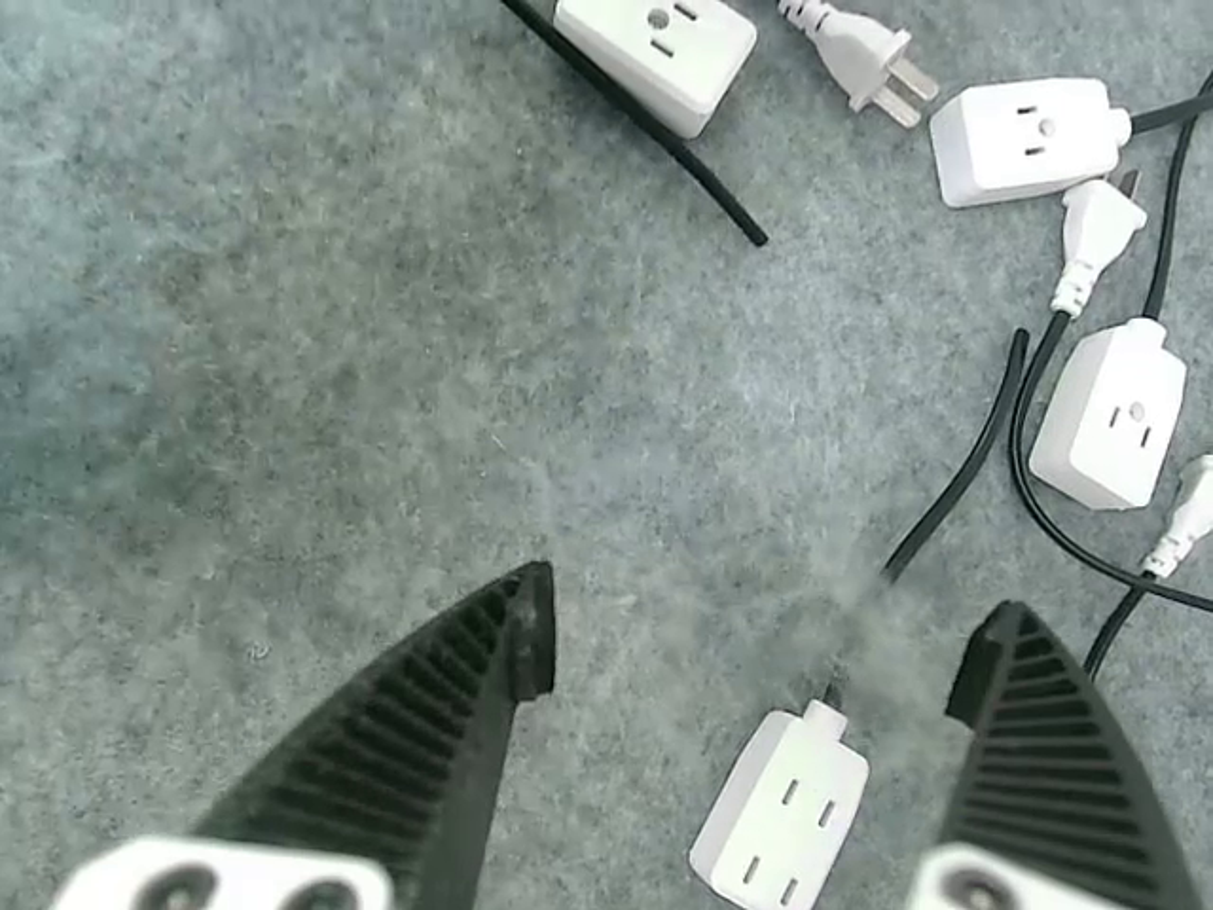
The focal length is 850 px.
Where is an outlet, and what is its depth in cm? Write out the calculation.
Location: (1102, 446)
Opposite edges: (1082, 501), (1146, 318)
Span in the image = sqrt((1146 - 1082)**2 + (501 - 318)**2) = 194 px
True span ~ 5.8 cm
Depth = focal length * true span / span in the image = 850 * 5.8 / 194 = 25.4 cm
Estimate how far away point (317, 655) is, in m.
0.223
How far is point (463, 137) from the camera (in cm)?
23.7
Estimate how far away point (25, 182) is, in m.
0.215
